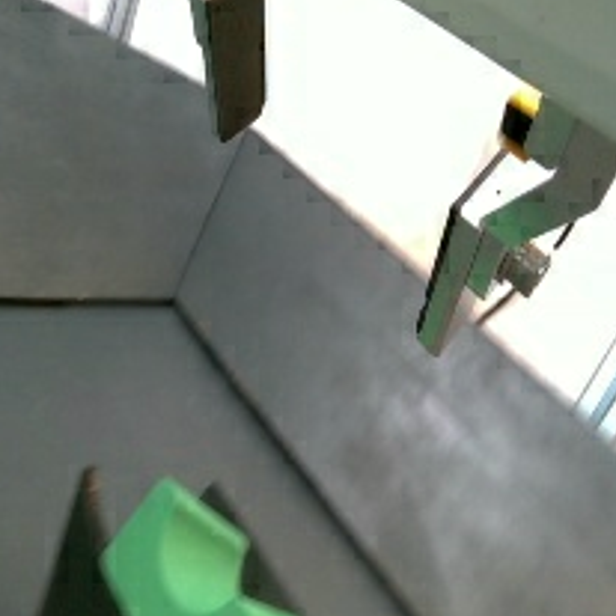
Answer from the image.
How far away from the viewer does the spot at pixel (251, 218) sit, in meters? Tell me briefly.
Answer:
The distance between the lens and the spot at pixel (251, 218) is 0.538 m.
How far away from the viewer does the spot at pixel (308, 325) sit, in meters? Tell me briefly.
Answer:
The distance between the lens and the spot at pixel (308, 325) is 0.470 m.
How far away from the viewer does the spot at pixel (7, 162) sit, in meters? Tell me briefly.
Answer:
The distance between the lens and the spot at pixel (7, 162) is 0.369 m.
